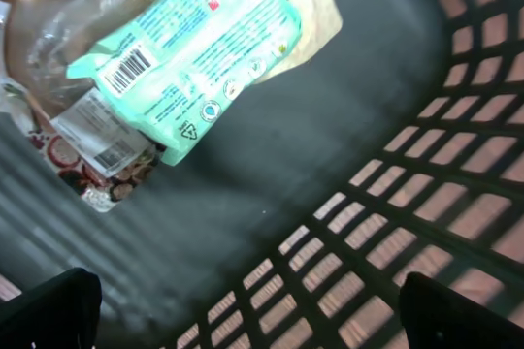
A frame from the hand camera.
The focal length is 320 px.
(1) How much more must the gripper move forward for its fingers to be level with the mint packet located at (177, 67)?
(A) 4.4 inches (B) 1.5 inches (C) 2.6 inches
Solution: A
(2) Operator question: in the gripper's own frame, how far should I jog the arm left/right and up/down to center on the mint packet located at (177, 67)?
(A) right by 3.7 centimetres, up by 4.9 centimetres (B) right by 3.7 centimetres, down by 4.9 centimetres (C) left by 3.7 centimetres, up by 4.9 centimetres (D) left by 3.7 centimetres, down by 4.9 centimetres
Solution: C
